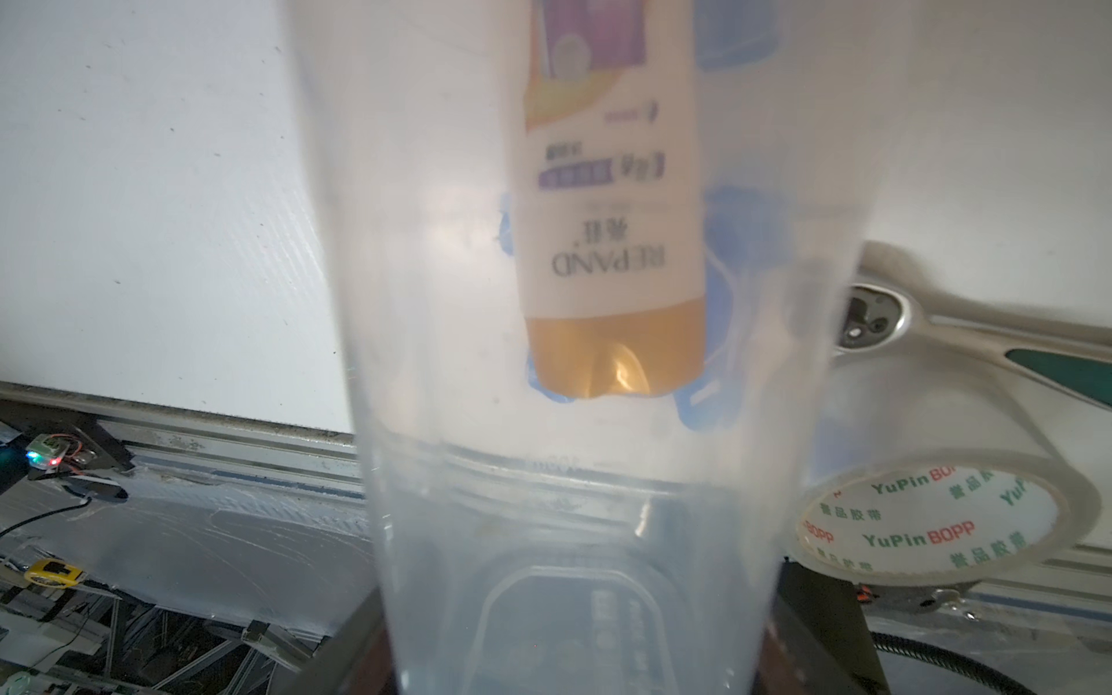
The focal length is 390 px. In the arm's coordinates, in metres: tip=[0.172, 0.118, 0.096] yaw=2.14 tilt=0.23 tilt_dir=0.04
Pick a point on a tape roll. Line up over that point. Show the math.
Tape roll: pixel (944, 496)
Going straight down, the gripper lands at: (593, 320)
Error right in the image ≈ 0.159 m
Error up in the image ≈ -0.056 m
Image right, in the arm's axes = (cos(yaw), sin(yaw)) = (cos(2.14), sin(2.14)) = (-0.539, 0.842)
Image up, in the arm's axes = (-sin(yaw), cos(yaw)) = (-0.842, -0.539)
Move = error right × image right + error up × image up = 0.159 × (-0.539, 0.842) + (-0.056) × (-0.842, -0.539) = (-0.039, 0.164) m
Goal = tip + move = (0.172, 0.118) + (-0.039, 0.164) = (0.133, 0.282) m
Distance to move = √((-0.039)² + 0.164²) = 0.169 m
Lined up to begin with (within 0.02 m)? 0.169 ≥ 0.02, so no
